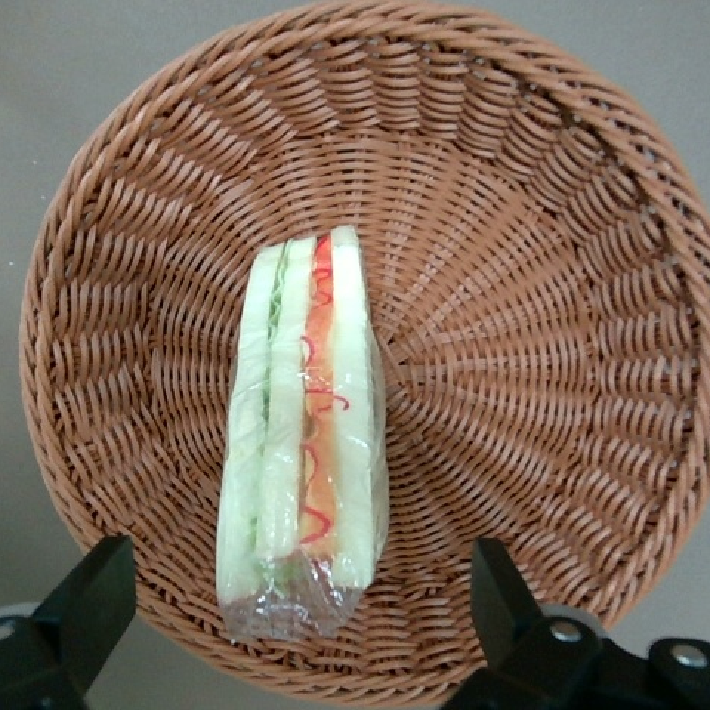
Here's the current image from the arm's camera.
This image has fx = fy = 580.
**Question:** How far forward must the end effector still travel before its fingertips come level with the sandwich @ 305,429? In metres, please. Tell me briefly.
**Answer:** 0.031 m along the approach axis.

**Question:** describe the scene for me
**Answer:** A round brown wicker basket sits on a plain grey surface, with a sandwich in clear plastic wrap lying inside it, left of center. The sandwich has white bread with green and orange-red layers, and red squiggly markings along its front. Two black gripper fingers show at the bottom corners of the view.

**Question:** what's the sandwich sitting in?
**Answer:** A round woven basket

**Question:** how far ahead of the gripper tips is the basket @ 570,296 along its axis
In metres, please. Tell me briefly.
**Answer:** About 0.106 m along the axis.

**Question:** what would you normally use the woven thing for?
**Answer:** Holding or serving items such as food

